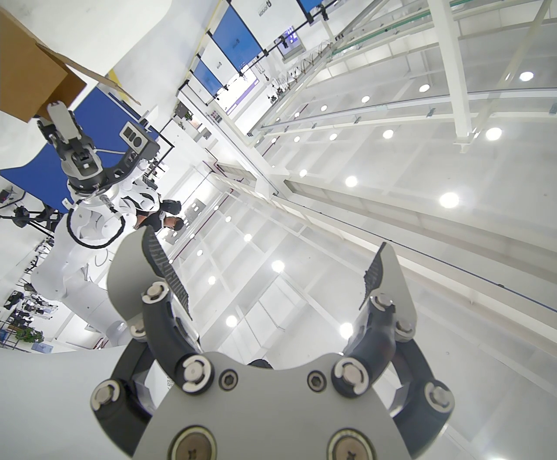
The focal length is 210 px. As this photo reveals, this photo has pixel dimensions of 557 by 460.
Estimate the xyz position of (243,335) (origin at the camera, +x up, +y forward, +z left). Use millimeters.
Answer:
(-2589, 5374, 723)

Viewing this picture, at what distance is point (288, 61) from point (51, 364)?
842.7 centimetres

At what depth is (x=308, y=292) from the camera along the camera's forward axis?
16.299 feet

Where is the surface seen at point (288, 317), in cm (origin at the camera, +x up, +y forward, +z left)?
(-187.1, 477.7, -40.2)

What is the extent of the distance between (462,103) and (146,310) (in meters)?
3.740

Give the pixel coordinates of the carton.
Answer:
[27, 83]

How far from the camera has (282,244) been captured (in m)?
6.215

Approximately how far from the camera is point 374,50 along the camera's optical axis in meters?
5.046

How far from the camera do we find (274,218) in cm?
715.3

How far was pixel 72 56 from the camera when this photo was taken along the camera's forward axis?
0.361 m

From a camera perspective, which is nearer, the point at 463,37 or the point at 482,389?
the point at 482,389

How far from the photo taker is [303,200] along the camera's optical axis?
22.132 ft

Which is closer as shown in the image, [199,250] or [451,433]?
[451,433]

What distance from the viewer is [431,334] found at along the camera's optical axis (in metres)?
3.036

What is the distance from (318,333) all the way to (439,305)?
224.8 centimetres

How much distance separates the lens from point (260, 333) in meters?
5.061

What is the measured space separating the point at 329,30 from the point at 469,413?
26.211 ft

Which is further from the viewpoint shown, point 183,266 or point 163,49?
point 183,266
